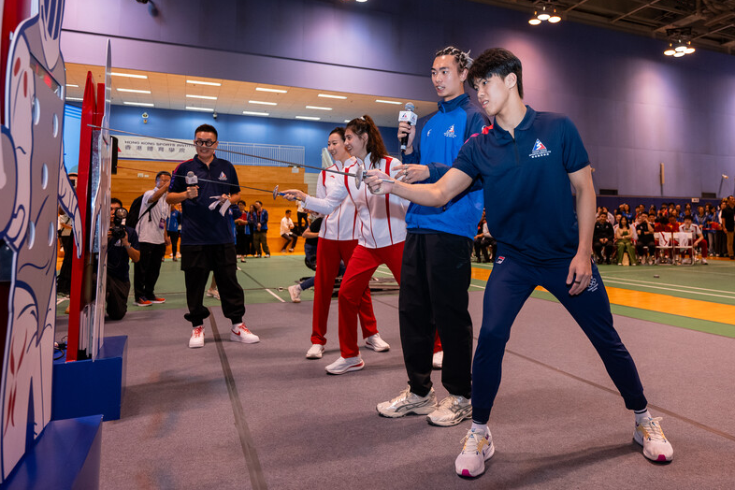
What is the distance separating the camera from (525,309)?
18.0 feet

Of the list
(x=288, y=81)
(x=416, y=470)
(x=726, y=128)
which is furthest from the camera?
(x=726, y=128)

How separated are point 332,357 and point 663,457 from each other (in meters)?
2.33

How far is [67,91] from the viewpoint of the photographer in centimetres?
1594

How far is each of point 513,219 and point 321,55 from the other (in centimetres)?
1432

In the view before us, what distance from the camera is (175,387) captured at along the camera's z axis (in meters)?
3.00

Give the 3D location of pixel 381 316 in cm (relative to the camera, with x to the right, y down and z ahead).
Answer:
(16, 78, 528)

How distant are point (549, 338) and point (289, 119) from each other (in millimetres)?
19784

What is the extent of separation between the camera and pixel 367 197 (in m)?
3.50

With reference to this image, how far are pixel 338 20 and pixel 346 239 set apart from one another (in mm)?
13179

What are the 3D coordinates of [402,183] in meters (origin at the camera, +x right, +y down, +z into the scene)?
(0.15, -0.25, 2.01)

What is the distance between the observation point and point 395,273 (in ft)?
11.1

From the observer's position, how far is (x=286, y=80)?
14.8 meters

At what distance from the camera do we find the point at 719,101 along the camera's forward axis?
66.2ft

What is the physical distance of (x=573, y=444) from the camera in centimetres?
211

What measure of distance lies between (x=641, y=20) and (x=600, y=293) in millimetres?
20933

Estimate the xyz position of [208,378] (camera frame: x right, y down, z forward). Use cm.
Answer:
(-103, 87, 320)

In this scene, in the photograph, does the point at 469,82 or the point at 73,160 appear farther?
the point at 73,160

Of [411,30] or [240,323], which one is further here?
[411,30]

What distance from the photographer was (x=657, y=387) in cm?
282

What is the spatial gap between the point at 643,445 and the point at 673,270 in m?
10.3

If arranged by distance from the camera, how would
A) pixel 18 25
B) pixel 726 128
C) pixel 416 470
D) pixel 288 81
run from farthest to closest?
pixel 726 128
pixel 288 81
pixel 416 470
pixel 18 25

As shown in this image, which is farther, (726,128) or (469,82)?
(726,128)
